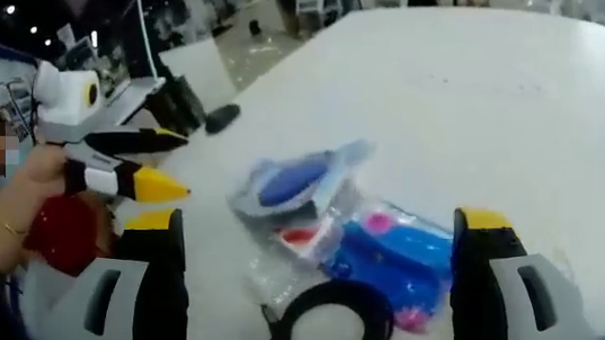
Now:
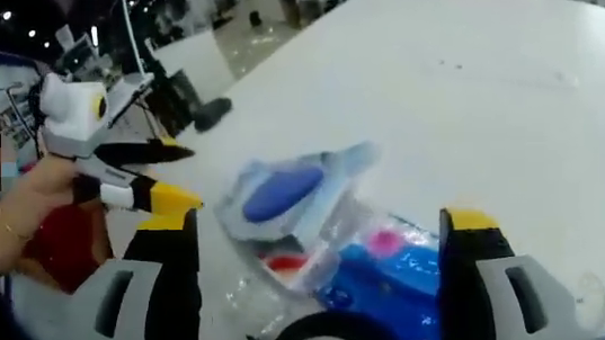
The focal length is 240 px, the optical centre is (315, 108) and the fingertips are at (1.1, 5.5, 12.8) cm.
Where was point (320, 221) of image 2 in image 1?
[324, 205]
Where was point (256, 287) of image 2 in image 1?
[268, 263]
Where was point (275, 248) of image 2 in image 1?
[286, 228]
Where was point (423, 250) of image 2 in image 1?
[409, 229]
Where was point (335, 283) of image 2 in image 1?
[337, 257]
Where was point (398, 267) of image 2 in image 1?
[388, 239]
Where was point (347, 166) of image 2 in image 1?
[346, 160]
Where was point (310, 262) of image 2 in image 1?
[315, 240]
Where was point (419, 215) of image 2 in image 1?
[409, 203]
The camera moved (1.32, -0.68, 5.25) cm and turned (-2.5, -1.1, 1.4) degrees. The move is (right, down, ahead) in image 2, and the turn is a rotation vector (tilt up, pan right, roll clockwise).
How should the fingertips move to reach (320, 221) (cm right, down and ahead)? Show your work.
Same point in image 1: (324, 205)
Lens distortion: too large to triangulate
Estimated depth: about 13.2 cm
Right of the camera: about 0.3 cm
Down from the camera: about 6.8 cm
Offset = (right, down, depth) - fingertips = (0.3, 6.8, 13.2) - (1.1, 5.5, 12.8) = (-0.8, 1.3, 0.4) cm
Between the fingers? maybe
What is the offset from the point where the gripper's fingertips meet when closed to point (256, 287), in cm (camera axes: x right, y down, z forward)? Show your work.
Same point in image 1: (268, 263)
Lens distortion: too large to triangulate
Estimated depth: about 18.1 cm
Right of the camera: about -5.8 cm
Down from the camera: about 17.7 cm
Offset = (right, down, depth) - fingertips = (-5.8, 17.7, 18.1) - (1.1, 5.5, 12.8) = (-6.9, 12.2, 5.3) cm
Between the fingers? no
